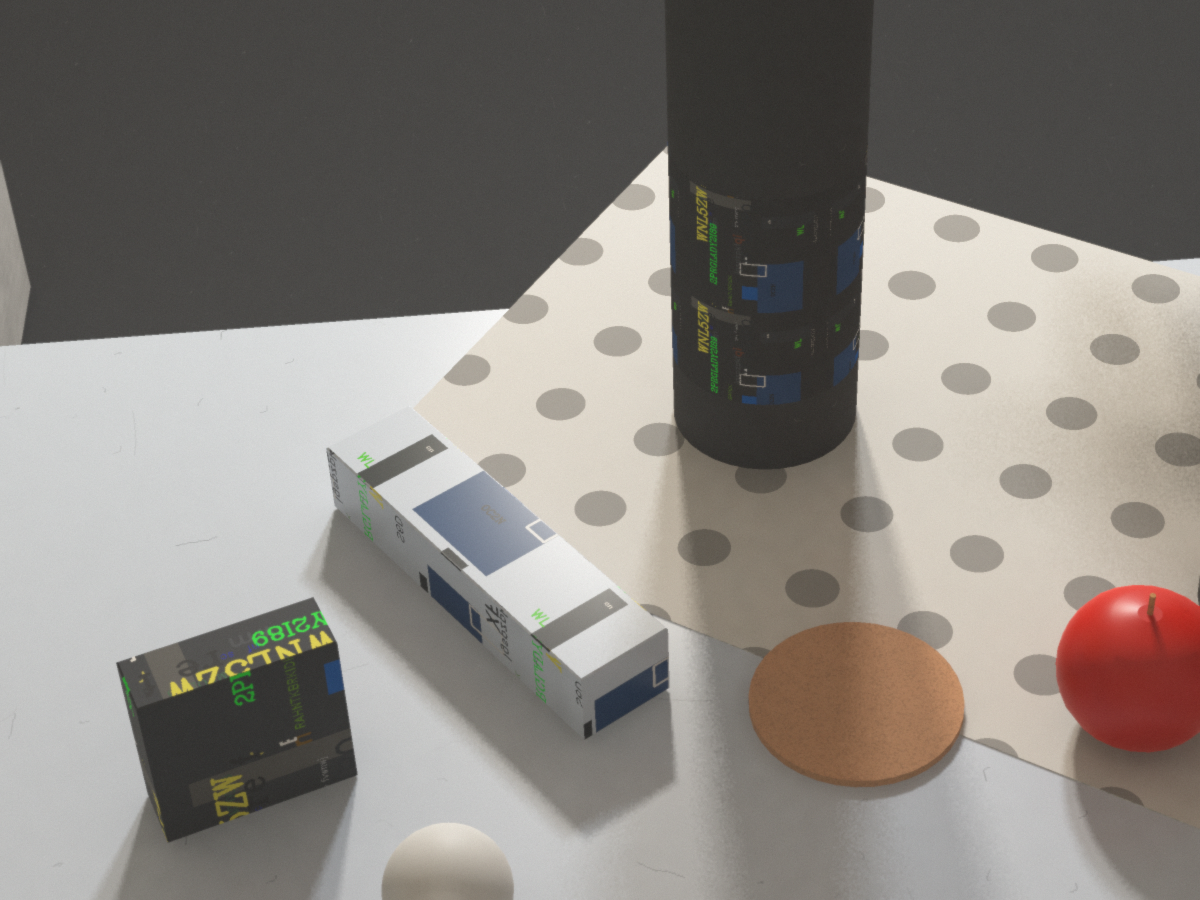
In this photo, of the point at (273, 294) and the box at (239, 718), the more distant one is the point at (273, 294).
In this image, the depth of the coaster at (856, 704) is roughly 1.0 metres.
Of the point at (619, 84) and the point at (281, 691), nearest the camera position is the point at (281, 691).
